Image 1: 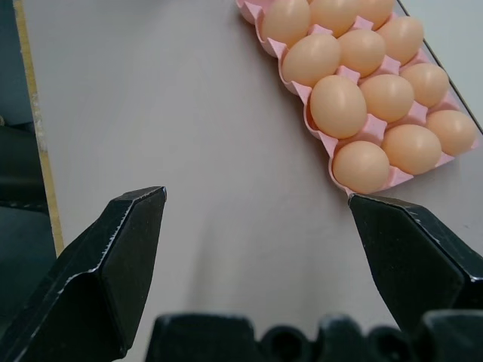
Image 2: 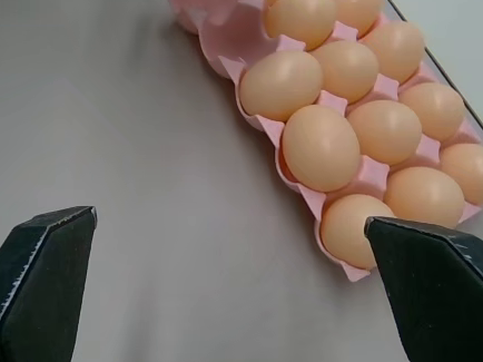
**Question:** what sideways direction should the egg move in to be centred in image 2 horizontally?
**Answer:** Left.

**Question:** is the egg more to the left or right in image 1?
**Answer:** Right.

